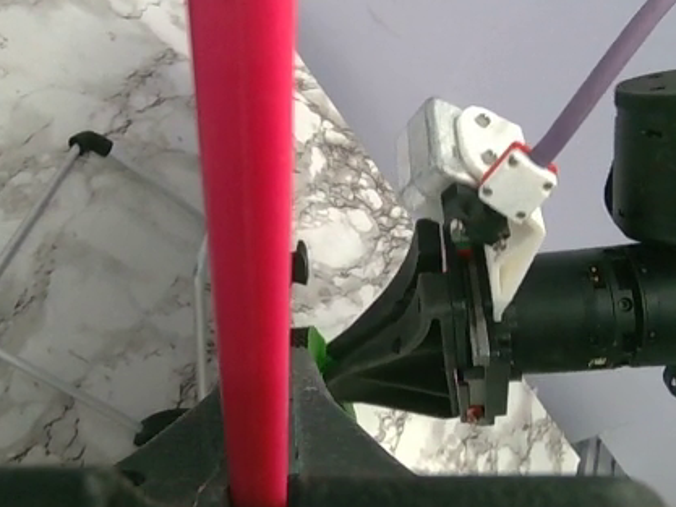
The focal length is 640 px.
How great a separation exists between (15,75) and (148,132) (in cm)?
8.6

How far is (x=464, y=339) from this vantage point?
0.886ft

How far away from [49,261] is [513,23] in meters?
0.445

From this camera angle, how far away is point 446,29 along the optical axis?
0.596 metres

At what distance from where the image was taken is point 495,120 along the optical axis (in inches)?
9.66

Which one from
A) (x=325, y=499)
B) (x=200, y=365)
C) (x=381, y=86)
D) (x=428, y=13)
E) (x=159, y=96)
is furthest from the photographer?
(x=381, y=86)

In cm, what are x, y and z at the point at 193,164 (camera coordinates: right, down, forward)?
(-9.8, -6.0, 43.0)

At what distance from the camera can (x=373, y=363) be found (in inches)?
12.18

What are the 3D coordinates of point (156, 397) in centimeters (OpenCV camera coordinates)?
(-9.4, 7.4, 32.0)

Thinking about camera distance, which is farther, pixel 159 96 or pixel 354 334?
pixel 159 96

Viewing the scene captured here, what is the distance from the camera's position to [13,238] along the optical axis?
30.4 cm

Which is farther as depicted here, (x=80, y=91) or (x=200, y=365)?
(x=80, y=91)

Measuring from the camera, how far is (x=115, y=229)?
354 millimetres

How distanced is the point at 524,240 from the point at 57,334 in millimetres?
216

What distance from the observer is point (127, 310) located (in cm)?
33.3

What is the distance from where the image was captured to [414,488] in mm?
34

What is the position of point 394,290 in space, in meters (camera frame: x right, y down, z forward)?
(0.027, 0.018, 0.311)

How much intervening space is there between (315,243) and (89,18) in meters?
0.222

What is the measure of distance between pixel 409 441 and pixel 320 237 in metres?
0.168

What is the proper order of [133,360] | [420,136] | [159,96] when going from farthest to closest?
[159,96] > [133,360] > [420,136]

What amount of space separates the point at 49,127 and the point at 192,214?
0.323 ft

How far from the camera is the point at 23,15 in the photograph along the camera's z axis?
1.249ft

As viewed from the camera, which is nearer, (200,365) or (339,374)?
(339,374)
